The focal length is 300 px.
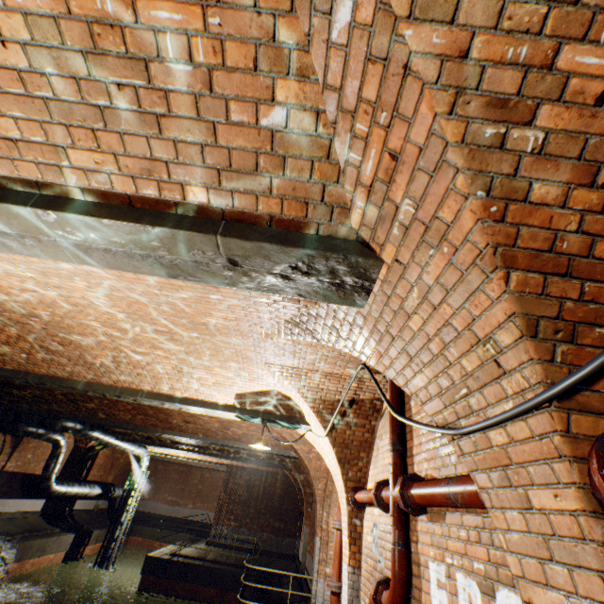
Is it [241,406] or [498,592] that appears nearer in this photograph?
[498,592]

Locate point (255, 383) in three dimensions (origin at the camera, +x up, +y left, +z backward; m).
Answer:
(-1.48, 0.85, -5.48)

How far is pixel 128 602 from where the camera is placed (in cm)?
2053

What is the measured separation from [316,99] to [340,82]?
143 millimetres

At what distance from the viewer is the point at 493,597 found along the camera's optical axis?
1.98 m

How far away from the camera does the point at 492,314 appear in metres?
1.42

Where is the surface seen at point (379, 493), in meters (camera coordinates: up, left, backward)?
(-2.50, -1.02, -3.95)

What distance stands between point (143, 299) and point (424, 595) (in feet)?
13.7

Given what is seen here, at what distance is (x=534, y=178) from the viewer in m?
1.24

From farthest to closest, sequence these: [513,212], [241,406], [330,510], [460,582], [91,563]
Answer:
[91,563] > [330,510] > [241,406] > [460,582] > [513,212]

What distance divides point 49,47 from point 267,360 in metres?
4.00

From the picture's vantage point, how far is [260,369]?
5086 mm

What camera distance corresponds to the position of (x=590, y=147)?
1.20 m

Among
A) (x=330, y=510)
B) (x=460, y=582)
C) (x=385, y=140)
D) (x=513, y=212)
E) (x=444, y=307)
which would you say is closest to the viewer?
(x=513, y=212)

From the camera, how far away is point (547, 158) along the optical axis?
48.1 inches

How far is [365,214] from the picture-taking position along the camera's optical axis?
1778 mm

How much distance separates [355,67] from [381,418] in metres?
4.93

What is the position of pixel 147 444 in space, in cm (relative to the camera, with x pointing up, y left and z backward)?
(-687, 746, -1460)

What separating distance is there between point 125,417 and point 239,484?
35.5 ft

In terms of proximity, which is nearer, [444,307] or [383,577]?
[444,307]

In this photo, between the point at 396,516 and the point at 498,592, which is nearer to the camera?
the point at 498,592

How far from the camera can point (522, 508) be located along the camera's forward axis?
4.83 ft

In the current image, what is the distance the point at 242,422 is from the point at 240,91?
29.7 feet
